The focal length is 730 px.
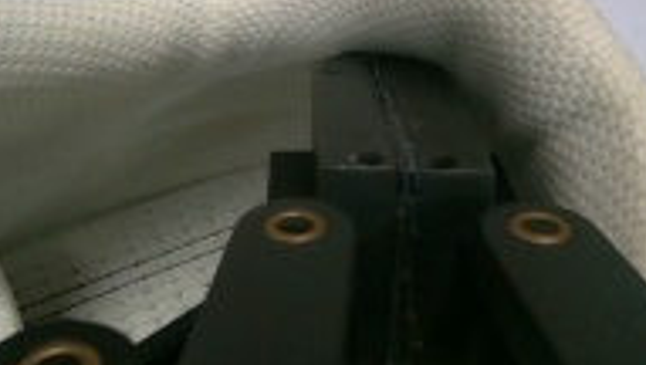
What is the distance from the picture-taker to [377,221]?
8.8 centimetres

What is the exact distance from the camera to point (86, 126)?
0.385ft

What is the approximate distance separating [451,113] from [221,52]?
40 mm

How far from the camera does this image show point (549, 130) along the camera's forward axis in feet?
0.33

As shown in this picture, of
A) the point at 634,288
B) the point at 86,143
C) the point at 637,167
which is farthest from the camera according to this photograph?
the point at 86,143

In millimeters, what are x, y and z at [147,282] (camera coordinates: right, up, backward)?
(-33, -19, -141)

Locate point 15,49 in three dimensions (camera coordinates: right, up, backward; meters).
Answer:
(-0.040, 0.018, -0.095)

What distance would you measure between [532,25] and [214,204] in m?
0.08

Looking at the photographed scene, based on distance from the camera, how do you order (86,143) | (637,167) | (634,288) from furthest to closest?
(86,143) > (637,167) > (634,288)

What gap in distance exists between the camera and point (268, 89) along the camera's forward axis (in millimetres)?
137

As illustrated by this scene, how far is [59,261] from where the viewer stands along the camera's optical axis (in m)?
0.14

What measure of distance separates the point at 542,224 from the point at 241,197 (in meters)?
0.09

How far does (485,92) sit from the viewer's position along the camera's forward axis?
108mm

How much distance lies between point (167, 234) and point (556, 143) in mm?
81

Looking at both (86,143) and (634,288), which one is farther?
(86,143)

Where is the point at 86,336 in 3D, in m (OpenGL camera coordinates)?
(-0.021, -0.013, -0.066)

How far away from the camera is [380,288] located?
8.9 cm

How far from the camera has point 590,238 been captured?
7.8 cm

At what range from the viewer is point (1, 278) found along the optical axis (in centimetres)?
10.8

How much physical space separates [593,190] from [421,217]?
2.6cm

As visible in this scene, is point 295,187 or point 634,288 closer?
point 634,288

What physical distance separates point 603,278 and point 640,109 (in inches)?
1.37

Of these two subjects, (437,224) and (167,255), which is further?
(167,255)
